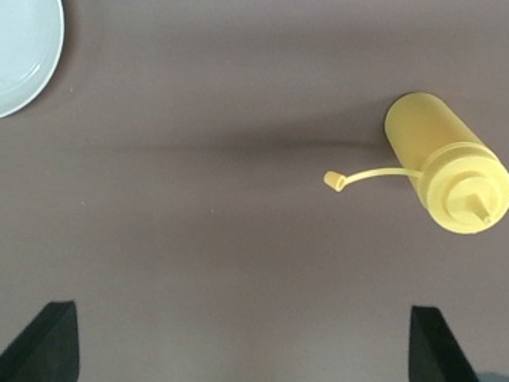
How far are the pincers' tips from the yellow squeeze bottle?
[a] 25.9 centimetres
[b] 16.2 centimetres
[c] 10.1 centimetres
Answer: [a] 25.9 centimetres
